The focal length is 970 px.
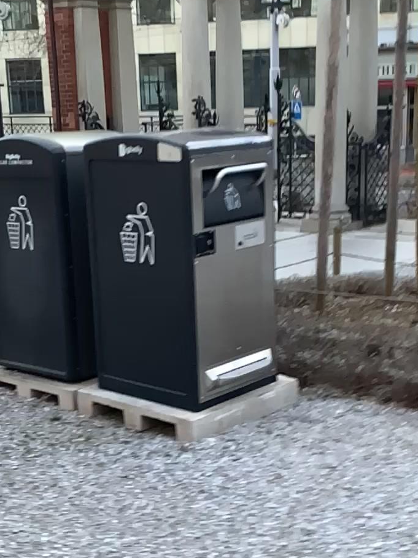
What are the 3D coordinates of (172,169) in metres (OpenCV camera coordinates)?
(-0.16, -0.48, 4.29)

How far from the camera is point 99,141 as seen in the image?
4.69 meters

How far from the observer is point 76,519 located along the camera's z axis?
11.9 ft

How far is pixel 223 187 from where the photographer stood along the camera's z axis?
14.5ft

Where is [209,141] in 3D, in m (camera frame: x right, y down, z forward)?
(0.00, -0.62, 4.41)

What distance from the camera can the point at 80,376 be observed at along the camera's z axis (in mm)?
4964

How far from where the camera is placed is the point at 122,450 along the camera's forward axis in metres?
4.33

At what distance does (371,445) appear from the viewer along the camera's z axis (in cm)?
428

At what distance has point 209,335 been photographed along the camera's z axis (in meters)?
4.47

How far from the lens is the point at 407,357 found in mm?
4786

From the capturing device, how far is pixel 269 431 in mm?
4479
